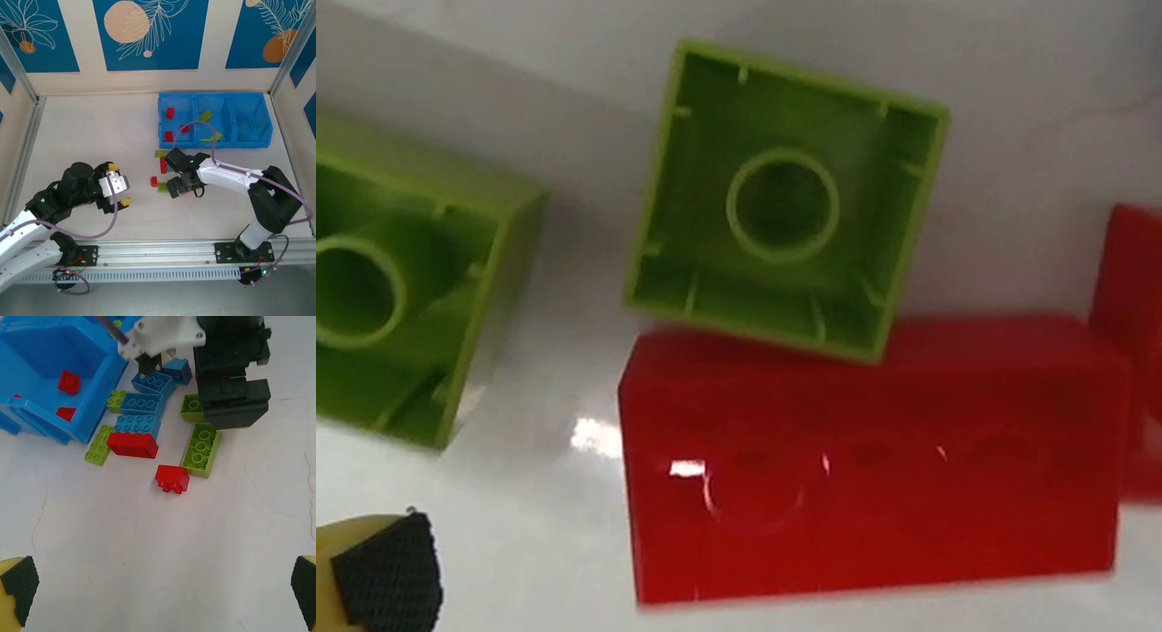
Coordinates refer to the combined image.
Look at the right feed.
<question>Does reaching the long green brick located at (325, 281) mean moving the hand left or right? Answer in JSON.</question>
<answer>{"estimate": "left"}</answer>
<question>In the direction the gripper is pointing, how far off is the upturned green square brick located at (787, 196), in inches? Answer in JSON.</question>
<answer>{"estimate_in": 1.1}</answer>
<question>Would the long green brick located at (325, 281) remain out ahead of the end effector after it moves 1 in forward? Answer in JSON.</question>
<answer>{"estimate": false}</answer>
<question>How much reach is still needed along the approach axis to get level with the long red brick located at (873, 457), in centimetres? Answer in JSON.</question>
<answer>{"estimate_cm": 1.0}</answer>
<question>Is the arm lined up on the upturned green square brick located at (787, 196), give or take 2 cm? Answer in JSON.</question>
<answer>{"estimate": false}</answer>
